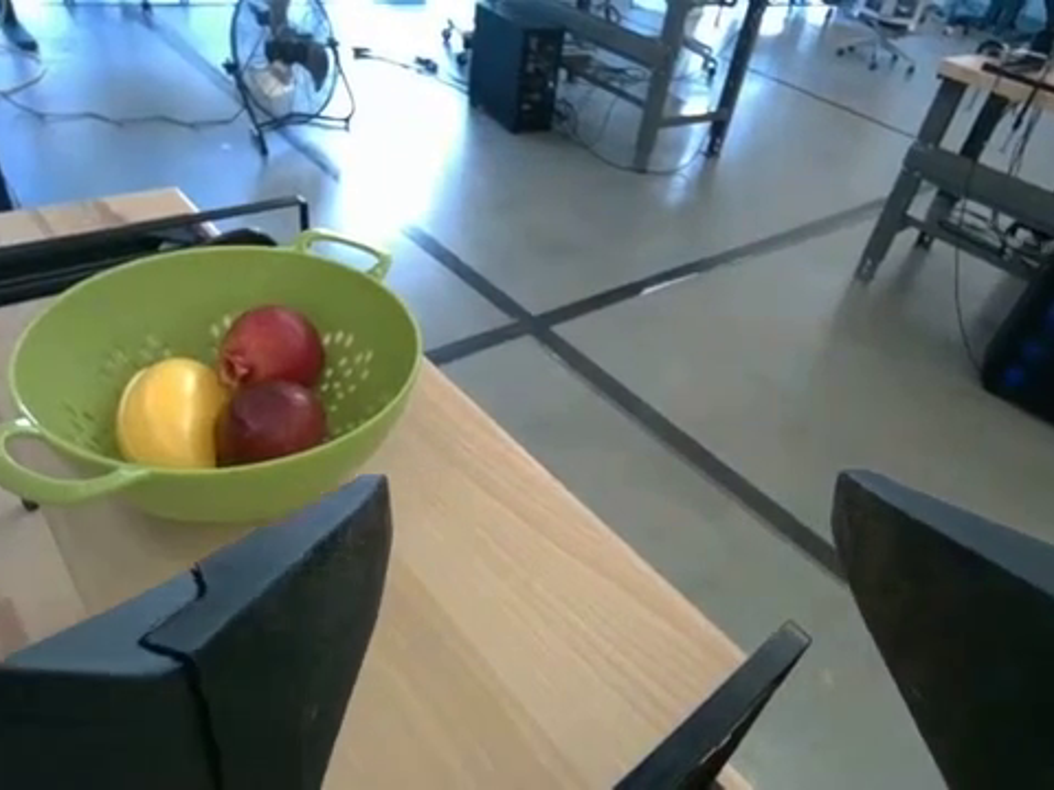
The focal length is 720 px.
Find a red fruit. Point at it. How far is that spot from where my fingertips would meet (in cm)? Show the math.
Where the fingertips would meet: at (632, 514), depth ≈ 10.9 cm
Red fruit: at (271, 347), depth ≈ 31.5 cm
Forward = object depth - fingertip depth = 31.5 - 10.9 = 20.6 cm
Right of the fingertips ≈ -13.9 cm
Down from the fingertips ≈ -3.8 cm
Total distance = sqrt(forward^2 + right^2 + down^2) = sqrt(20.6^2 + (-13.9)^2 + (-3.8)^2) = 25.1 cm
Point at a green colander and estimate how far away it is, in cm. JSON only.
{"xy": [143, 314], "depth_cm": 32.2}
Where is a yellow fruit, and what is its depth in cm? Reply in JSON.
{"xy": [174, 396], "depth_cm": 29.3}
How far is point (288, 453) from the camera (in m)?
0.28
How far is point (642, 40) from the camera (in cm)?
318.7
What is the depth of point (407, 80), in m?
3.95
